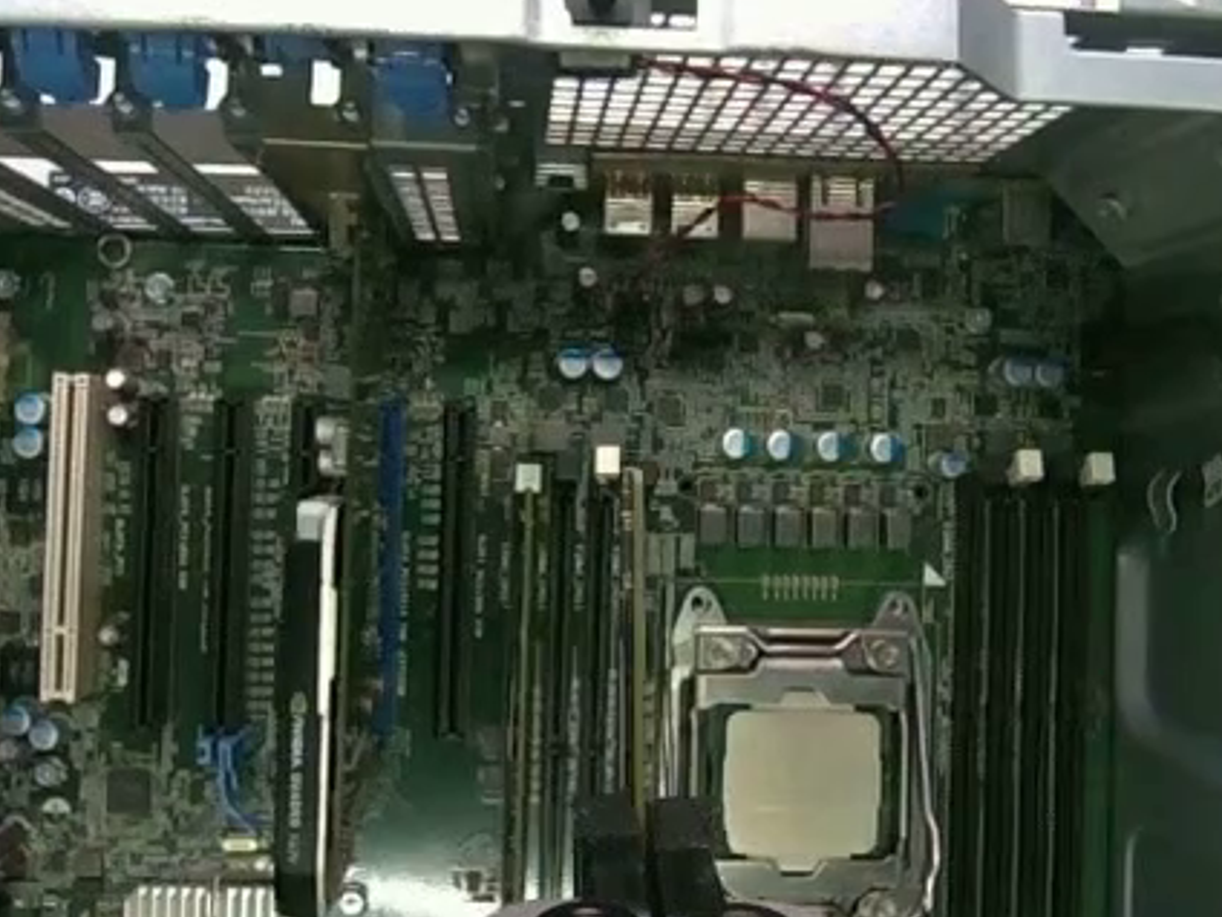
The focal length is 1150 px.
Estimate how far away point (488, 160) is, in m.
0.217
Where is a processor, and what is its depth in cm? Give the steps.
Pixel: (802, 777)
Edges: (721, 787), (883, 787)
Span in the image = 883 − 721 = 162 px
True span ≈ 4.4 cm
Distance from the camera = focal length × true span ÷ span in the image = 1150 × 4.4 ÷ 162 = 31.2 cm
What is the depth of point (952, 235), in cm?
32.4
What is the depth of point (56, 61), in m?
0.194
